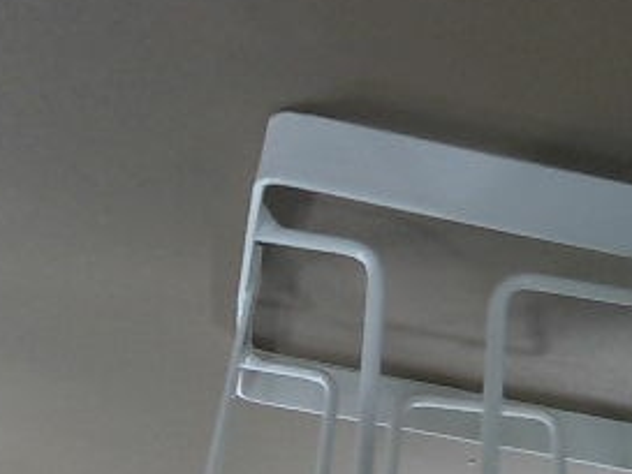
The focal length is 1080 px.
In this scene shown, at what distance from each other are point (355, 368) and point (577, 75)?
0.507ft

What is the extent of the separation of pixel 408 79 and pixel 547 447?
16.3 centimetres

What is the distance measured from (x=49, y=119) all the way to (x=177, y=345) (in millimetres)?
119

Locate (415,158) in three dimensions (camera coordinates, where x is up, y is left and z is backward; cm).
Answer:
(1.4, -1.8, -19.2)

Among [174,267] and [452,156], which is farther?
[174,267]

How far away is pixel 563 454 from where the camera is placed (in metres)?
0.303

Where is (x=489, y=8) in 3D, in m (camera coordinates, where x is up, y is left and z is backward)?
(0.034, -0.026, -0.160)

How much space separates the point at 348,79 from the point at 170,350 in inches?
6.28

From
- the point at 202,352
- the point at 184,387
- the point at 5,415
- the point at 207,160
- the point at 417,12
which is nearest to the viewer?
the point at 417,12

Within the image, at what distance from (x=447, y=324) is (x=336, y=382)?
0.047 metres

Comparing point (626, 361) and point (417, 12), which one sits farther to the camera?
point (626, 361)

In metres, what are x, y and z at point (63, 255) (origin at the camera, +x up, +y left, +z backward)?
(-0.005, 0.062, -0.271)

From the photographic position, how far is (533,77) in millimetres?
173

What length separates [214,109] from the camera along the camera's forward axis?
19.9cm

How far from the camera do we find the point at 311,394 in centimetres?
30.6

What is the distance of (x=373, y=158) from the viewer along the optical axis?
0.191m

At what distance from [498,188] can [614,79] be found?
3.1 cm

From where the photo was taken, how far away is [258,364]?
295 mm

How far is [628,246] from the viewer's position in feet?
0.622

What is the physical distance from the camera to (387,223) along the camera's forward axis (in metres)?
0.227

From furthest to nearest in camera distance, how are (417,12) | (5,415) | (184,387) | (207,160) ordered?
(5,415), (184,387), (207,160), (417,12)

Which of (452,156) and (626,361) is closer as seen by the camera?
(452,156)

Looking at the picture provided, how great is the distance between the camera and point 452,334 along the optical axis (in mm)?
276
